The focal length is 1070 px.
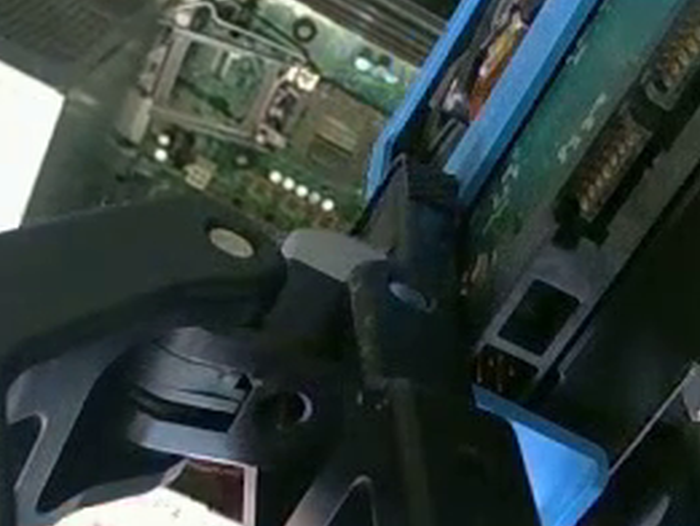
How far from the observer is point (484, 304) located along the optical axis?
0.125 m

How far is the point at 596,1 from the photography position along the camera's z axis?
0.130 m

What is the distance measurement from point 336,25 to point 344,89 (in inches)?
1.23

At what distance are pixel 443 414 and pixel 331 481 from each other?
1.6 centimetres

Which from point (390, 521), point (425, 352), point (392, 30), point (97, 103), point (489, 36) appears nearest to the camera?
point (390, 521)

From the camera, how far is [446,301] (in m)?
0.124

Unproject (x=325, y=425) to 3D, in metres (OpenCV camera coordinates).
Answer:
(-0.002, 0.017, 0.114)

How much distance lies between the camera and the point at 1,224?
0.419 m

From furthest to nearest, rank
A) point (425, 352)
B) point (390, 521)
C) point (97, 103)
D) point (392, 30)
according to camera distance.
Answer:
point (392, 30), point (97, 103), point (425, 352), point (390, 521)

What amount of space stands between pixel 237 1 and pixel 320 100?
0.195 feet

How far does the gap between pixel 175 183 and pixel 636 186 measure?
0.459 m

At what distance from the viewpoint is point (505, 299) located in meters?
0.121

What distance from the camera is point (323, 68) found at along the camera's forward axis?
0.516 metres

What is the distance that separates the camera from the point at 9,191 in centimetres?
41.1

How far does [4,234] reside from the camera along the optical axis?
3.91 inches

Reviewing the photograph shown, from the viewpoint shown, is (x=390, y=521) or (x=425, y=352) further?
(x=425, y=352)

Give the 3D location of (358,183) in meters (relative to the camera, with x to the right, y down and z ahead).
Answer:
(0.005, -0.039, 0.541)

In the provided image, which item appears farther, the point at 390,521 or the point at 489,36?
the point at 489,36

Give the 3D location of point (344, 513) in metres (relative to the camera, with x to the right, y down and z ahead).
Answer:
(0.000, 0.023, 0.098)

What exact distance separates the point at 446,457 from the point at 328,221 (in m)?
0.460

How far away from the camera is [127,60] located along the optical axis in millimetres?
468

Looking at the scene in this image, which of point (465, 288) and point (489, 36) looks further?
point (489, 36)

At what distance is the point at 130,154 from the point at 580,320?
458mm
